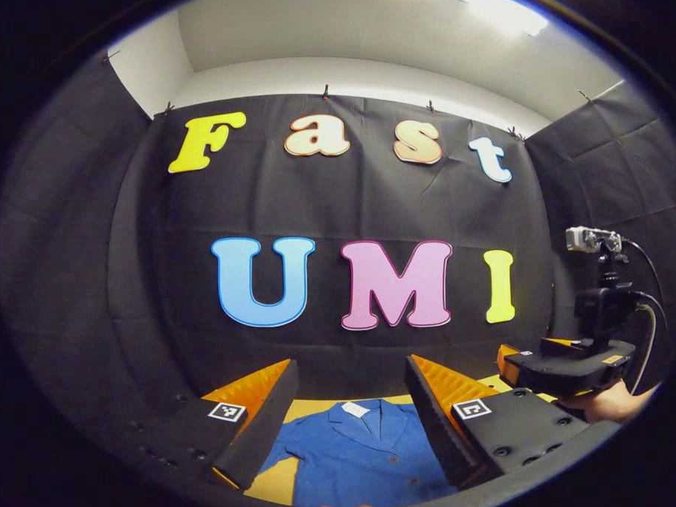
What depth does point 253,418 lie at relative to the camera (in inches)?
2.65

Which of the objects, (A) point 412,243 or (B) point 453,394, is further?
(A) point 412,243

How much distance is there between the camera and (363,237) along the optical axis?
26.65 inches

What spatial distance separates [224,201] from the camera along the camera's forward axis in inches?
26.03

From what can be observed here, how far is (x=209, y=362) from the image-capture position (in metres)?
0.61

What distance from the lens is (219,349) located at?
612 millimetres

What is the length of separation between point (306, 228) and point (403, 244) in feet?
0.93

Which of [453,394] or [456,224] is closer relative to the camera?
[453,394]

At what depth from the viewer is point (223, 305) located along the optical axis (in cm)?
62.7

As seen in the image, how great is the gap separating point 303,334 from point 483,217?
67.7cm

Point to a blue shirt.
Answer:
[355,462]

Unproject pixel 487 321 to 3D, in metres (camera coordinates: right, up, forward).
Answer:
(0.453, -0.233, 0.592)

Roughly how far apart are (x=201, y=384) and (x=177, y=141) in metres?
1.00

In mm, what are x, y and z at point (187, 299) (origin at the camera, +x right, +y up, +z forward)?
(-473, -159, 627)

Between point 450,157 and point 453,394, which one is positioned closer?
point 453,394

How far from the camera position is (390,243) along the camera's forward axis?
26.21 inches

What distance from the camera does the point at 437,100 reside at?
74.5cm

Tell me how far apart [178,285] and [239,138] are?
586 millimetres
